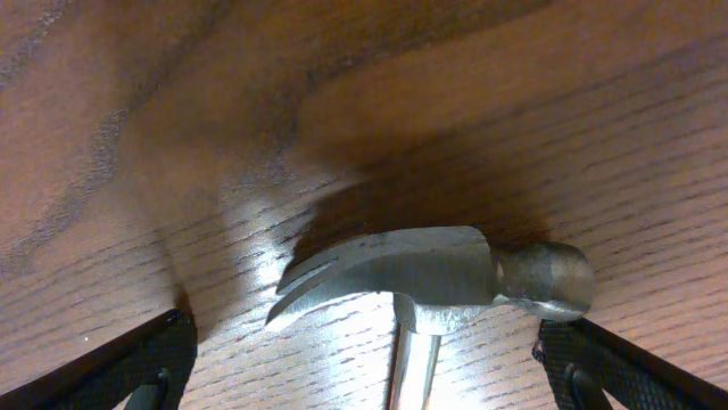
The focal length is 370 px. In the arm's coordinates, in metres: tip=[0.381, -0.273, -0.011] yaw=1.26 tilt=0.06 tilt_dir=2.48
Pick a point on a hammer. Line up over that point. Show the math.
Hammer: pixel (451, 278)
Spot straight below the gripper: (359, 336)
Offset right in the picture ≈ 0.017 m
Offset up in the picture ≈ 0.028 m
Picture right, in the arm's axes = (cos(yaw), sin(yaw)) = (cos(1.26), sin(1.26)) = (0.306, 0.952)
Picture up, in the arm's axes = (-sin(yaw), cos(yaw)) = (-0.952, 0.306)
Move = offset right × picture right + offset up × picture up = 0.017 × (0.306, 0.952) + 0.028 × (-0.952, 0.306) = (-0.021, 0.025) m
Target = tip + move = (0.381, -0.273) + (-0.021, 0.025) = (0.360, -0.248) m
Length of the move = √((-0.021)² + 0.025²) = 0.033 m
Lined up to begin with (within 0.02 m)? 0.033 ≥ 0.02, so no
